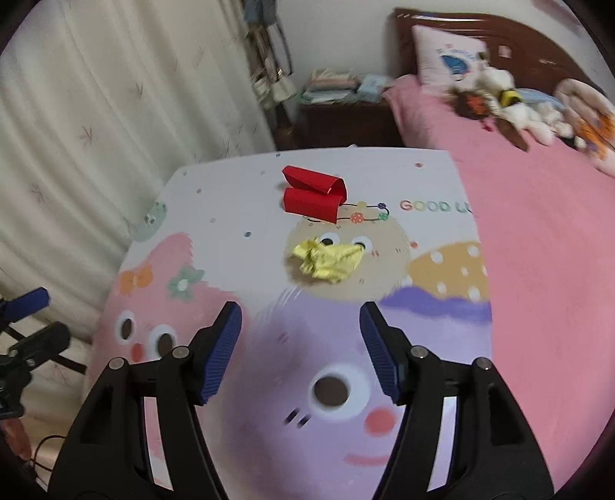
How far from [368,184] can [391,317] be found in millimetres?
217

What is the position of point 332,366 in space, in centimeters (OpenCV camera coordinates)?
(3.2, 13.8, 23.4)

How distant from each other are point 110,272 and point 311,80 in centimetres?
114.0

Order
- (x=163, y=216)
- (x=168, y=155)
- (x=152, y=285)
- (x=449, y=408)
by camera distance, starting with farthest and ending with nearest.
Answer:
(x=168, y=155), (x=163, y=216), (x=152, y=285), (x=449, y=408)

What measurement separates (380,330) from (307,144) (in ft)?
4.43

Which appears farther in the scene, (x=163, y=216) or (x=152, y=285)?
(x=163, y=216)

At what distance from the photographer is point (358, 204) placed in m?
0.35

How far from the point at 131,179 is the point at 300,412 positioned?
56.9 centimetres

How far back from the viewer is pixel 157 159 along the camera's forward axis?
0.51 meters

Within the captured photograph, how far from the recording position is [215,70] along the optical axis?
64.0cm

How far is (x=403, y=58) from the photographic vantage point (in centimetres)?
86.1

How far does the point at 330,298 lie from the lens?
27.9 cm

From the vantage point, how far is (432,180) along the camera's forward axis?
1.142 ft

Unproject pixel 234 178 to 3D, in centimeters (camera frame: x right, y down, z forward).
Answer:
(-14.4, -13.0, 46.5)

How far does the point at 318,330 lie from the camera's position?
0.26 m

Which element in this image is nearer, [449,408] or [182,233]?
[449,408]

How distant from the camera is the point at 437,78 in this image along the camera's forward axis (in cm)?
70.6

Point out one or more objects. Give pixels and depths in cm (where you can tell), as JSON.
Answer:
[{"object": "dark nightstand", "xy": [346, 119], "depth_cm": 97.4}, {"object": "pink bed", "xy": [538, 215]}, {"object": "cartoon tablecloth", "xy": [231, 181], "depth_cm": 46.1}, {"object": "crumpled yellow wrapper", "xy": [329, 259], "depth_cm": 25.6}, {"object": "pillow", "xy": [450, 58]}]
